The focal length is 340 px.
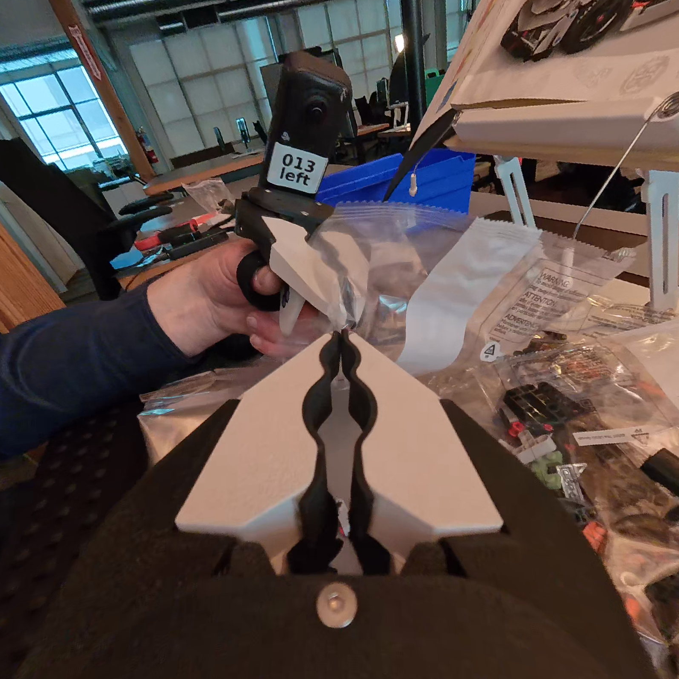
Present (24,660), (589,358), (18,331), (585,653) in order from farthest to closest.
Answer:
1. (18,331)
2. (589,358)
3. (24,660)
4. (585,653)

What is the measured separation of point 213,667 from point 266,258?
0.602 feet

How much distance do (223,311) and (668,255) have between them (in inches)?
13.26

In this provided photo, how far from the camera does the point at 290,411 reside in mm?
89

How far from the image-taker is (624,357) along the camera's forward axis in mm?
222

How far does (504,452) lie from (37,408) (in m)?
0.395

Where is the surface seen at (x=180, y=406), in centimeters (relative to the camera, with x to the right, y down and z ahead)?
(-16.4, 7.0, 34.9)

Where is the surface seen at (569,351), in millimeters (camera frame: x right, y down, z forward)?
(163, 9, 245)

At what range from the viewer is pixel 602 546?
0.509 feet

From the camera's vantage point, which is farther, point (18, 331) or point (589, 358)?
point (18, 331)

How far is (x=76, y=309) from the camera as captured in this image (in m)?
0.329

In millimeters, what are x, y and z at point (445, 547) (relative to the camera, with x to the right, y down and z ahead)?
(19, 37, 58)

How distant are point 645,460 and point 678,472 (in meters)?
0.013

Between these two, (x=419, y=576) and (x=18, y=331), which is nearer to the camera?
(x=419, y=576)

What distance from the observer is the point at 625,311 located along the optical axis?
274mm

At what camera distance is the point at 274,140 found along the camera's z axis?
0.812ft

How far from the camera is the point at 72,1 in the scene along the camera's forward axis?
4.040 metres

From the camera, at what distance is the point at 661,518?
15.4 centimetres

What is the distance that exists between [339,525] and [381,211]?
186mm

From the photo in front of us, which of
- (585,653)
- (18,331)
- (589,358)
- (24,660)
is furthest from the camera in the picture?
(18,331)

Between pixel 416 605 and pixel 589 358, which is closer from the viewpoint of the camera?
pixel 416 605

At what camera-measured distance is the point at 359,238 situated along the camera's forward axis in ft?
0.538

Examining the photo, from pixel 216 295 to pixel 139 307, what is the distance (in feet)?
0.293
